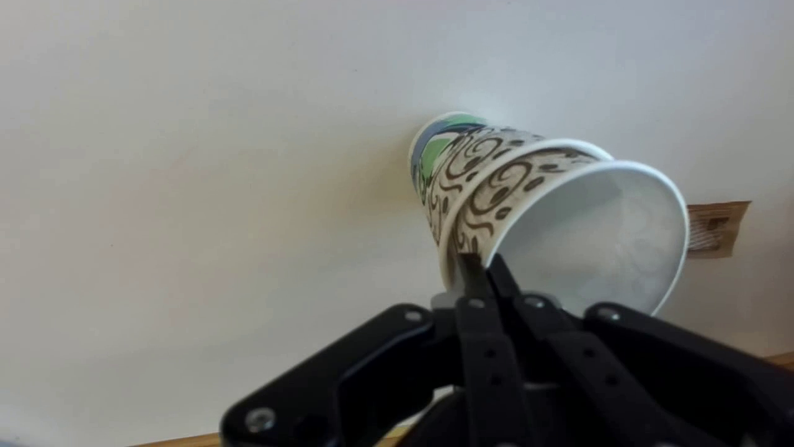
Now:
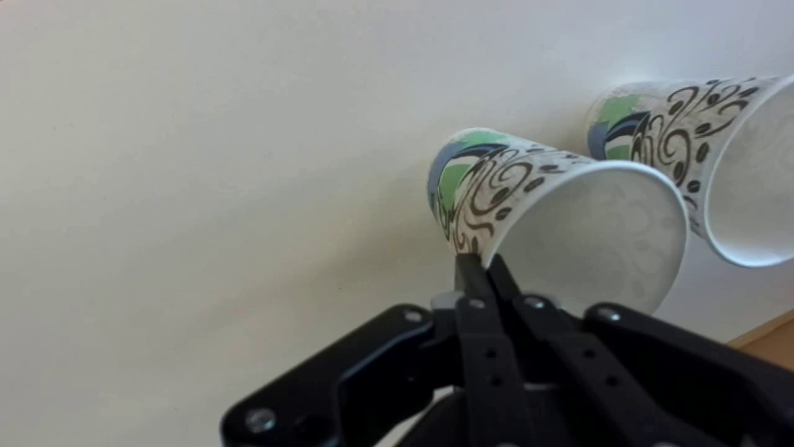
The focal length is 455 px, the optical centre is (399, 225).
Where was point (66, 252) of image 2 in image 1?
out of view
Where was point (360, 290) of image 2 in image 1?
[133, 254]
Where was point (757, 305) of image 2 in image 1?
hidden
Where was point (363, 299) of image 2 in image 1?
[136, 263]
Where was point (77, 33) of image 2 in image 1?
out of view
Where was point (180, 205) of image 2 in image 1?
out of view
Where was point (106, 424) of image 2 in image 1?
out of view
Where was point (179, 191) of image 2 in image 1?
out of view
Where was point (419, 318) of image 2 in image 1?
on the gripper
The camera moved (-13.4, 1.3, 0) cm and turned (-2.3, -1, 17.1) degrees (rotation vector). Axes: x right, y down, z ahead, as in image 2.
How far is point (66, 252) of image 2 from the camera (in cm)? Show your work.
In image 1: out of view, so can't triangulate
Depth by eye ~ 26.0 cm
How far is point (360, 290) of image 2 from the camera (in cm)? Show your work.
In image 1: (133, 254)
Lens distortion: small
With the camera's turn undone = (133, 254) rotated by (2.3, 1, -17.1) degrees = (162, 310)
Disparity in x = 162 - 360 = -198 px
Pixels from centre = 162 - 399 = -237 px
Depth = (focal length * move right - pixels from centre * move ahead) / disparity = (455 * (-13.4) - (-237) * 0) / (-198) = (-6097 - 0) / (-198) = -6097 / (-198) = 30.8 cm
